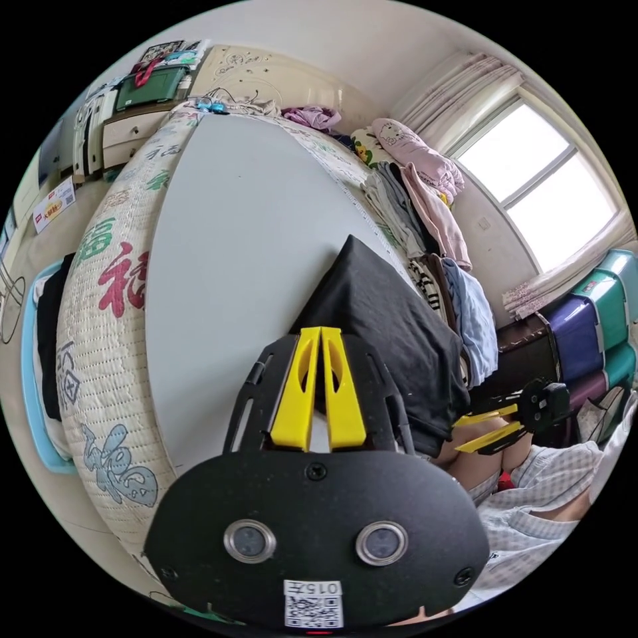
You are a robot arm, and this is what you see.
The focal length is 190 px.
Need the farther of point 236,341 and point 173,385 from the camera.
point 236,341
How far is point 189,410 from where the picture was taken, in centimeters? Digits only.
12.4
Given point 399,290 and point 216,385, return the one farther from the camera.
point 399,290
